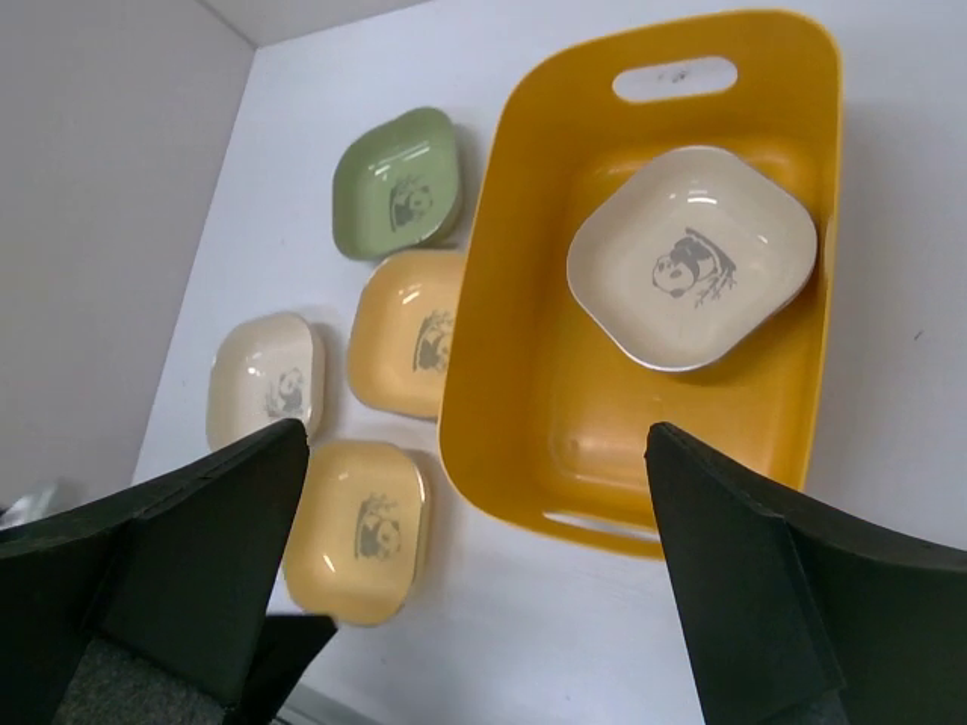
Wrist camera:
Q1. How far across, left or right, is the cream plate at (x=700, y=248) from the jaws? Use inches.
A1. 5.9 to the right

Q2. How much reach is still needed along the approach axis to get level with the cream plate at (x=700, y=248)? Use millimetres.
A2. 253

